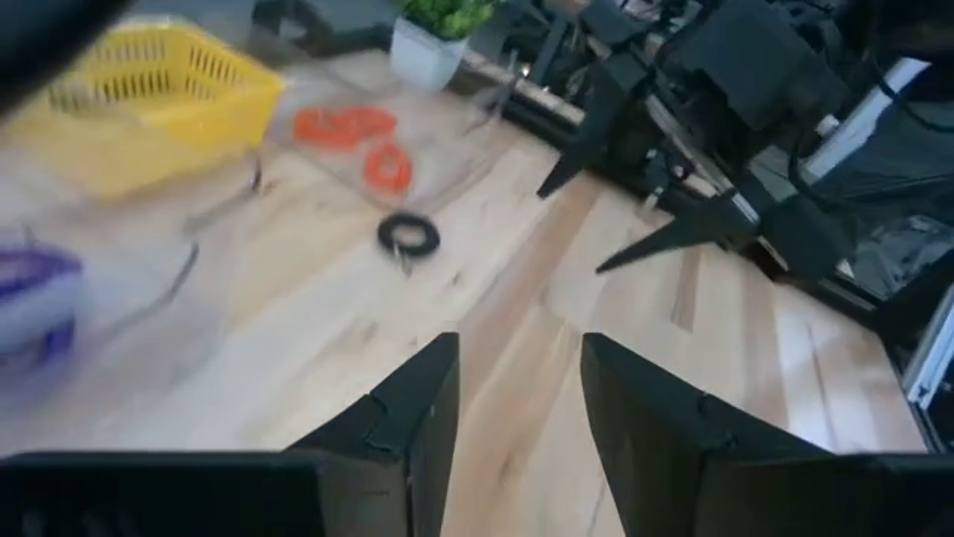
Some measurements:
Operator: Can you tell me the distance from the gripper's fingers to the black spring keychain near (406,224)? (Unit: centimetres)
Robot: 30.1
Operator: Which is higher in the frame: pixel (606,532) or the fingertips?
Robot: the fingertips
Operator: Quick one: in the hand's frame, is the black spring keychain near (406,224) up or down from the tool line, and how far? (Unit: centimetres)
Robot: down 4.2
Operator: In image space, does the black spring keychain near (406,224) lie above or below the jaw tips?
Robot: above
